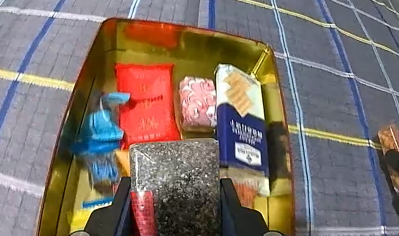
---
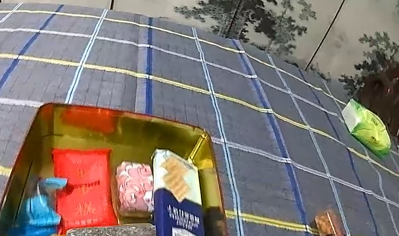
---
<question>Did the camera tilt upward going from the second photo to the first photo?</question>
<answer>no</answer>
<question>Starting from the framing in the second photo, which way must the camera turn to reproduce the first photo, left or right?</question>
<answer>left</answer>
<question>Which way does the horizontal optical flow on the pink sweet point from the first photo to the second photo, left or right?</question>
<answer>left</answer>
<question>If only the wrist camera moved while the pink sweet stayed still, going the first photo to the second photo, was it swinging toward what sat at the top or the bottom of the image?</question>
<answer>the top</answer>
